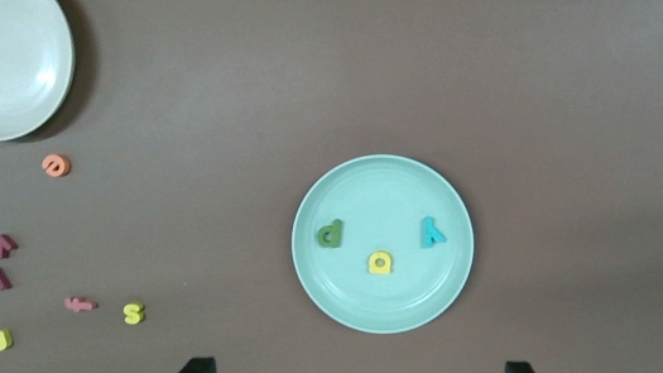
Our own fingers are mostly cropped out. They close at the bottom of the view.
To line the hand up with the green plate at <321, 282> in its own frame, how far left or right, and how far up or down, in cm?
Move 7.1 centimetres to the left and 8.5 centimetres down.
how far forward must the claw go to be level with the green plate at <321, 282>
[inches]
Roughly 15.1 inches.
